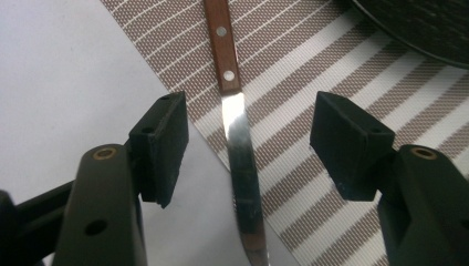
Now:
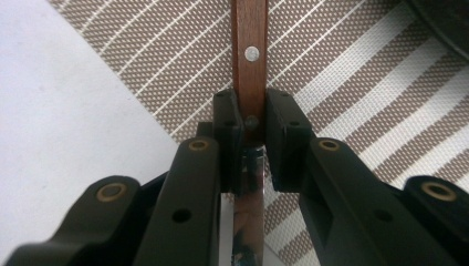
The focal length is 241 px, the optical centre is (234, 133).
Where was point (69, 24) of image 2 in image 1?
[104, 7]
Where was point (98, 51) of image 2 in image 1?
[122, 26]
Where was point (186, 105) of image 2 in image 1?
[184, 69]
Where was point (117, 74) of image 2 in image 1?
[134, 43]
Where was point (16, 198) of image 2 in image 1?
[25, 136]
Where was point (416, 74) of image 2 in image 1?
[364, 59]
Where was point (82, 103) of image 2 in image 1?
[101, 62]
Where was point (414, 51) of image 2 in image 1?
[361, 43]
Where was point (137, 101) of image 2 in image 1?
[146, 63]
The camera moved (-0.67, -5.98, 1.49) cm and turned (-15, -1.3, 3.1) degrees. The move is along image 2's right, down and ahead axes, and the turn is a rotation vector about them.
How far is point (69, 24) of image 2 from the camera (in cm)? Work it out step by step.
Match in image 1: (104, 7)
Lens distortion: small
Corrected for the turn = (104, 7) rotated by (15, 1.3, -3.1) degrees = (77, -77)
Parallax in y = -77 - 24 = -101 px
Pixels from centre = -77 - 133 = -210 px
Depth = (focal length * move down - pixels from centre * move ahead) / parallax = (241 * (-5.98) - (-210) * 1.49) / (-101) = (-1441.18 - (-312.9)) / (-101) = -1128.28 / (-101) = 11.2 cm
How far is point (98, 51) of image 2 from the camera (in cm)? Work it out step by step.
Match in image 1: (122, 26)
Lens distortion: small
Corrected for the turn = (122, 26) rotated by (15, 1.3, -3.1) degrees = (102, -52)
Parallax in y = -52 - 51 = -103 px
Pixels from centre = -52 - 133 = -185 px
Depth = (focal length * move down - pixels from centre * move ahead) / parallax = (241 * (-5.98) - (-185) * 1.49) / (-103) = (-1441.18 - (-275.65)) / (-103) = -1165.53 / (-103) = 11.3 cm
